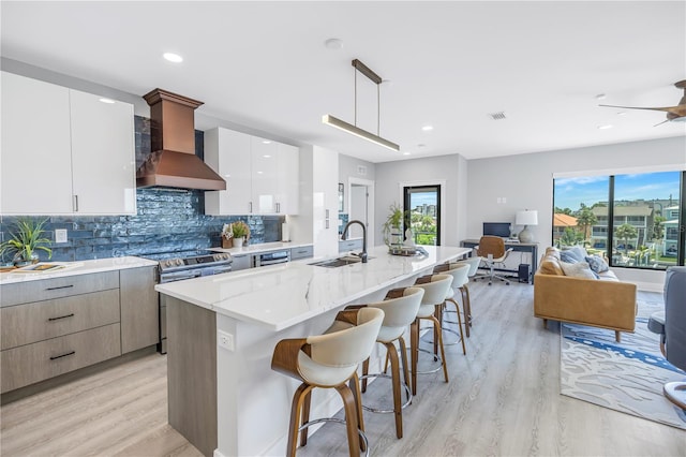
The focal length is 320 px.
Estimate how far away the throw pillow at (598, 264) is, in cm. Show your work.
Endpoints: (591, 254), (602, 273)
True size: about 31.7 cm
Size in pixels = sqrt((602 - 591)^2 + (273 - 254)^2) = 22 px
Distance from the camera = focal length * true size / size in pixels = 320 * 31.7 / 22 = 461.1 cm
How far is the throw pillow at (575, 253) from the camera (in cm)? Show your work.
Endpoints: (560, 253), (587, 254)
True size: about 41.4 cm
Size in pixels = sqrt((587 - 560)^2 + (254 - 253)^2) = 27 px
Distance from the camera = focal length * true size / size in pixels = 320 * 41.4 / 27 = 490.7 cm
